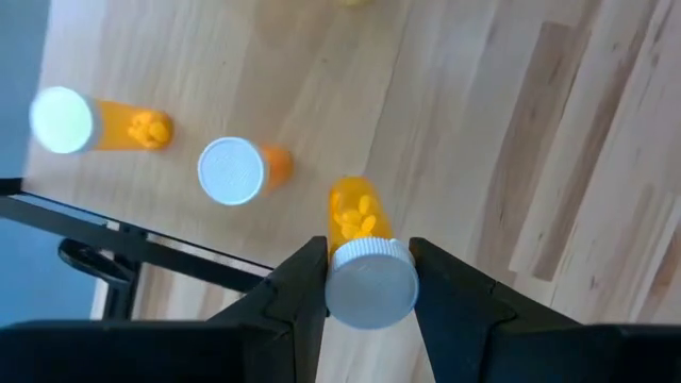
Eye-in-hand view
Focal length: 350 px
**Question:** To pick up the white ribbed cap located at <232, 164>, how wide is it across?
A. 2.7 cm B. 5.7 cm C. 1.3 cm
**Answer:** A. 2.7 cm

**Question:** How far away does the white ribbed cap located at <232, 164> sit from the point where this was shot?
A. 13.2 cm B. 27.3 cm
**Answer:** A. 13.2 cm

